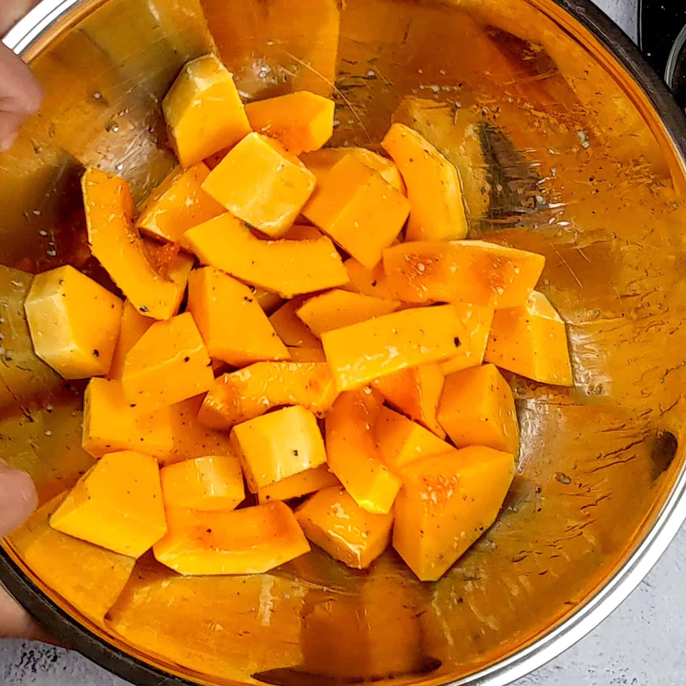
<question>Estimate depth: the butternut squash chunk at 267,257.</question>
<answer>36.0 centimeters</answer>
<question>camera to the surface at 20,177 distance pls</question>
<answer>34.2 centimeters</answer>
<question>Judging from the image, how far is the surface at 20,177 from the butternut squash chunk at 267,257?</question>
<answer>8.2 centimeters</answer>
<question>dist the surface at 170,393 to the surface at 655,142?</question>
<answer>17.1 centimeters</answer>
